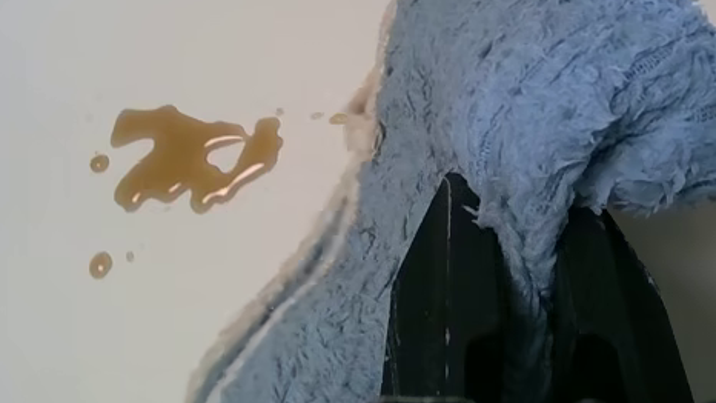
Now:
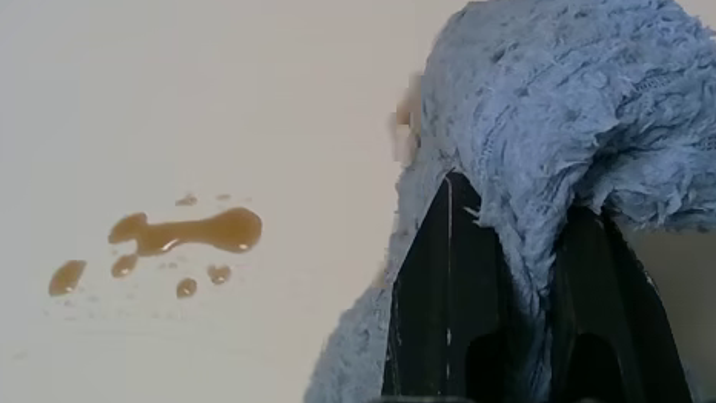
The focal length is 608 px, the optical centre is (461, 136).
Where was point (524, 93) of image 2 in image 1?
moved
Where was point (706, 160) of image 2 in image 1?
moved
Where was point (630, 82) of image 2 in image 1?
moved
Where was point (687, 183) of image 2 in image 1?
moved
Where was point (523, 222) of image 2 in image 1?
moved
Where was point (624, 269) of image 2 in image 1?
on the gripper
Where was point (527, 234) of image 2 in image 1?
moved
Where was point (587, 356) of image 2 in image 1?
on the gripper
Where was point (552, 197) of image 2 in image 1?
moved
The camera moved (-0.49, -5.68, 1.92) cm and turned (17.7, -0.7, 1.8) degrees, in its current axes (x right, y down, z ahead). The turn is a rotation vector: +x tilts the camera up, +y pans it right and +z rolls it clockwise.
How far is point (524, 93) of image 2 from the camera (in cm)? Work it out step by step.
Match in image 1: it moved, so can't triangulate
Depth ≈ 10.1 cm
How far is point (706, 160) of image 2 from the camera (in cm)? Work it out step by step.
Match in image 1: it moved, so can't triangulate
Depth ≈ 10.3 cm
